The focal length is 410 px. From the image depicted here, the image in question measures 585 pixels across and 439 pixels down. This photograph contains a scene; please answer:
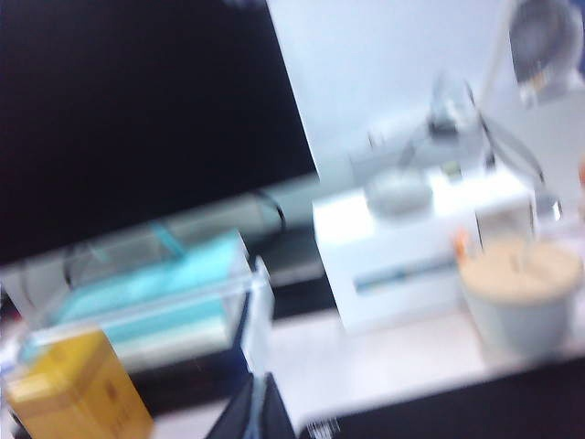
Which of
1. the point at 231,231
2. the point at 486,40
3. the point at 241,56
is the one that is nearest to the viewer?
the point at 241,56

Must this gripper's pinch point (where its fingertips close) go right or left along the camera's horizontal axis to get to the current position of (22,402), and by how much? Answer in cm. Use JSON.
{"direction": "left", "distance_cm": 22.3}

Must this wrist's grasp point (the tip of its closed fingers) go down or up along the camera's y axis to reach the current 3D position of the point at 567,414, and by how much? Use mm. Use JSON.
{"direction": "down", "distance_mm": 117}

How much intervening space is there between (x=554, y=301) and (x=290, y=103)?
31.1cm

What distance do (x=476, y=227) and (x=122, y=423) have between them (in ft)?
1.33

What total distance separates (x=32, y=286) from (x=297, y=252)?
0.51 meters

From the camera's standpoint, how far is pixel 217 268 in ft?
1.82

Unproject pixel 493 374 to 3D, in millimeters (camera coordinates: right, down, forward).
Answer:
(180, 144, 386)

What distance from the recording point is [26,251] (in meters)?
0.52

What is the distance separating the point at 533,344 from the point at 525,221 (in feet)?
0.43

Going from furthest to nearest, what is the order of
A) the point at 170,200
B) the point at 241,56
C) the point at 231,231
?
1. the point at 231,231
2. the point at 170,200
3. the point at 241,56

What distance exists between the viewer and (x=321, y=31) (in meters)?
0.56

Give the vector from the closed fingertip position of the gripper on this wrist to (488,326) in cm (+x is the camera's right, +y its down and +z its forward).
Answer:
(18.7, 6.4, 29.3)

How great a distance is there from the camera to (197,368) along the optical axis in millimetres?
459

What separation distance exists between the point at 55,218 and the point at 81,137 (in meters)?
0.11

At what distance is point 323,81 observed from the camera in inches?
22.81

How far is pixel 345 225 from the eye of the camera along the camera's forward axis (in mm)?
496

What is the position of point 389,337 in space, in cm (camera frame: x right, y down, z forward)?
(10.5, 13.7, 47.7)

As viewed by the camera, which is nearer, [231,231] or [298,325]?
[298,325]

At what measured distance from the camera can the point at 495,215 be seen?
43.4 centimetres

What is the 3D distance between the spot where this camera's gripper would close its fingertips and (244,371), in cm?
38.2

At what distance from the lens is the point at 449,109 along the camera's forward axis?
55.8 centimetres

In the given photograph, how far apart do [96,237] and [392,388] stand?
38.0cm

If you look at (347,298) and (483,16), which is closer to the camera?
(347,298)

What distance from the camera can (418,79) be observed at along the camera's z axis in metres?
0.57

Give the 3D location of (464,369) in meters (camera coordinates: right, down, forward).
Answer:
(0.161, 0.146, 0.404)

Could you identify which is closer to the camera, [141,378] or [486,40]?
[141,378]
